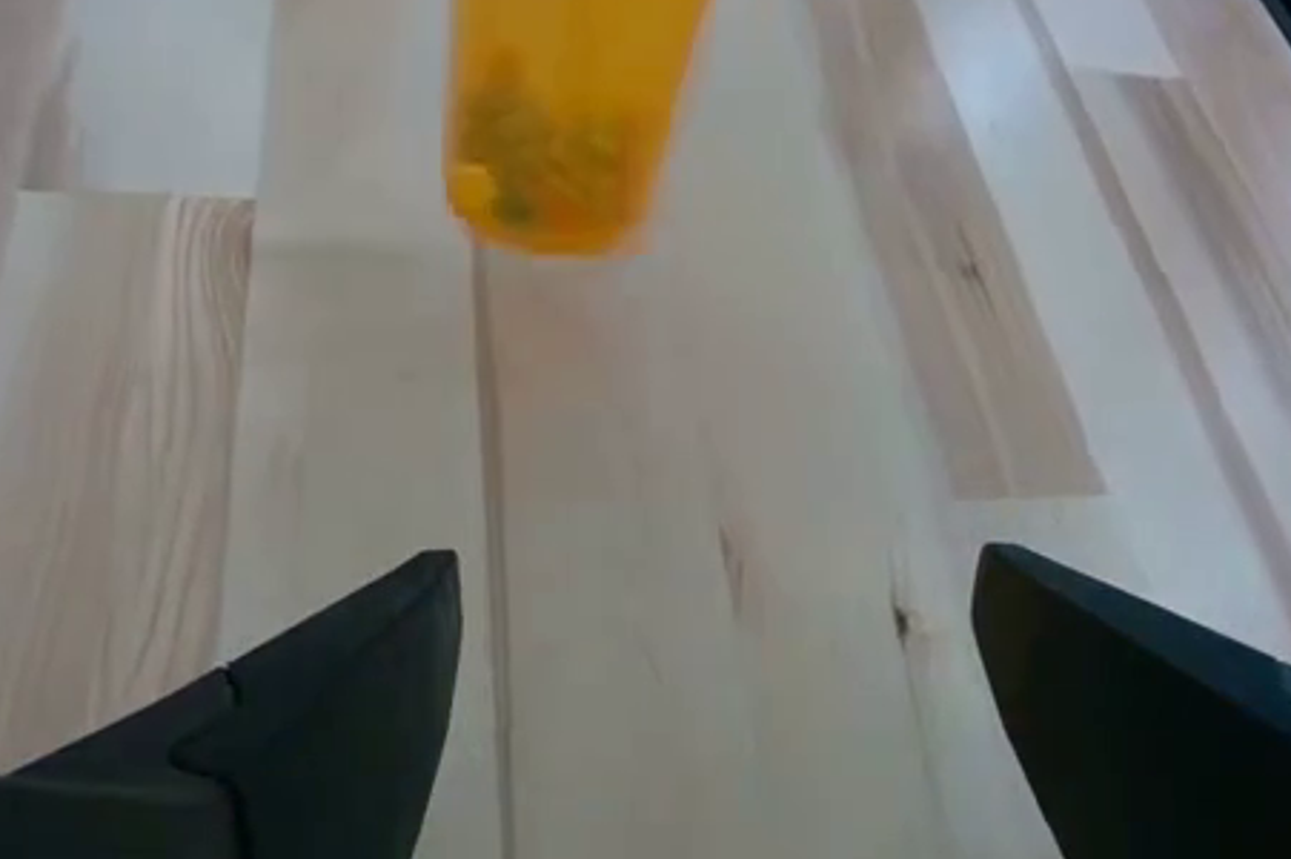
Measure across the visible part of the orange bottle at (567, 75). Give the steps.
Actual size: about 3.6 cm
Opposite edges: (453, 68), (682, 82)
Size in the image = sqrt((682 - 453)^2 + (82 - 68)^2) = 229 px
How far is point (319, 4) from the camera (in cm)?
22.1
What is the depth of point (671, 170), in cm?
21.9
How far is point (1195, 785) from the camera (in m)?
0.071
